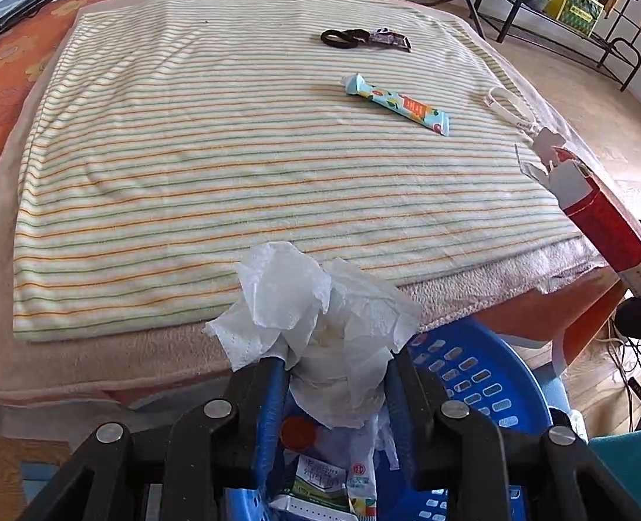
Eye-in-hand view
distance from camera to the blue basket at [479, 378]? No need to be exact.
30 centimetres

Measure how far pixel [243, 135] and the blue basket at [479, 378] are from each other. No need to be exact.
29 centimetres

Between pixel [265, 336] and pixel [259, 178], how far is it? No need to be exact.
16 centimetres

If you measured from the camera, would pixel [259, 178] or pixel [305, 392] be closer?
pixel [305, 392]

Range to pixel [265, 336]? No need to be exact.
10 centimetres

distance camera pixel [243, 135]
No need to be exact.
25 centimetres

Range to pixel [211, 165]? No need to be exact.
23 centimetres

Tell me the distance between the camera and pixel [343, 208]. No need to be exact.
23 centimetres

